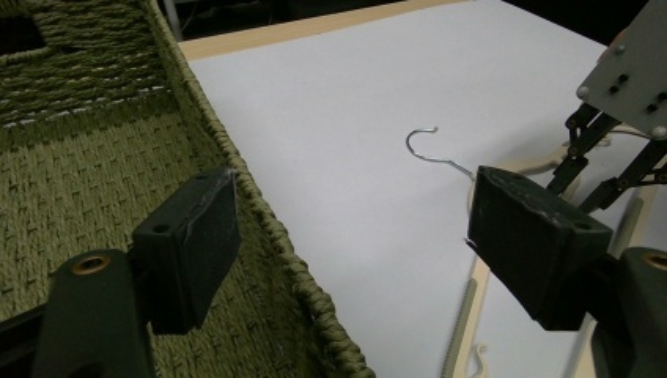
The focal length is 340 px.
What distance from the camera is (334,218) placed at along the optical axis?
282mm

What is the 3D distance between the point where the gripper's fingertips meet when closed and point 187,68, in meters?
0.144

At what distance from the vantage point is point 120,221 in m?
0.260

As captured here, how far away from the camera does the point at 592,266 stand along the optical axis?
7.2cm

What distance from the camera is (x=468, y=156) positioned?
343 millimetres

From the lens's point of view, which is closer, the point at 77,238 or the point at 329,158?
the point at 77,238

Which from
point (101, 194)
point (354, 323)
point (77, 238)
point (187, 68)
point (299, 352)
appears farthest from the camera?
point (101, 194)

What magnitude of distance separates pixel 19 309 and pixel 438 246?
286 millimetres

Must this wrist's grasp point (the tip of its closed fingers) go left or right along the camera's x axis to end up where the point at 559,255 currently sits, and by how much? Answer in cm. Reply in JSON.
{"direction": "right", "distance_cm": 4.3}

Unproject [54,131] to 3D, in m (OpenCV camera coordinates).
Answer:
(-0.266, -0.055, 0.322)

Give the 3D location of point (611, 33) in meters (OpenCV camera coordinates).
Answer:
(0.535, -0.300, 0.654)

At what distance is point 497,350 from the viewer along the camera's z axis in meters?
0.220

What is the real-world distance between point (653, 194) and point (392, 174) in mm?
249

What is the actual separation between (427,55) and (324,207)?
1.011ft

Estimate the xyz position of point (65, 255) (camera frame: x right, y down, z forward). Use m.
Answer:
(-0.189, 0.047, 0.238)

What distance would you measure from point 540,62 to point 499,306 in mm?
404

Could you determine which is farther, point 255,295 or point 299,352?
point 255,295

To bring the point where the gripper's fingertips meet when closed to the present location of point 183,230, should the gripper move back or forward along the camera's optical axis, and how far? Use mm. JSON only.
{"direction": "back", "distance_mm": 36}

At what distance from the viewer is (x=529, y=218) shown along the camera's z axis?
7.9 cm

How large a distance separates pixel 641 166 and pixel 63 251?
16.48 inches

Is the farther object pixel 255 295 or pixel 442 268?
pixel 442 268

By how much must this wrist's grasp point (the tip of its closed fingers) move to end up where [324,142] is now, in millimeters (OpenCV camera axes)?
(-14, -42, 234)

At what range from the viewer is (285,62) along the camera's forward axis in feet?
1.453

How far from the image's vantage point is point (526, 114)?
1.310 ft

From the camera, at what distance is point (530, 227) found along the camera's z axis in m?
0.079

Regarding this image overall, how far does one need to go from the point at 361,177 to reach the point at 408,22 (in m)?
0.359

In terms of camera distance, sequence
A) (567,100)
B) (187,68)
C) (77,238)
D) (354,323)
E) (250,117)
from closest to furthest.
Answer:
(187,68)
(354,323)
(77,238)
(250,117)
(567,100)
